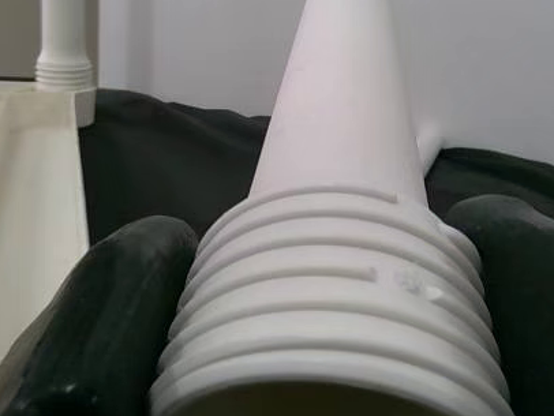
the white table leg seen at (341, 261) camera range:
6.4 cm
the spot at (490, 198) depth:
8.7 cm
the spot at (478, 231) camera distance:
8.1 cm
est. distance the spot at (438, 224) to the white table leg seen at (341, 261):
1.9 cm
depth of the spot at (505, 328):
7.0 cm
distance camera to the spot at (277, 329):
6.0 cm
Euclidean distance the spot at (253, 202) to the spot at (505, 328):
3.6 cm
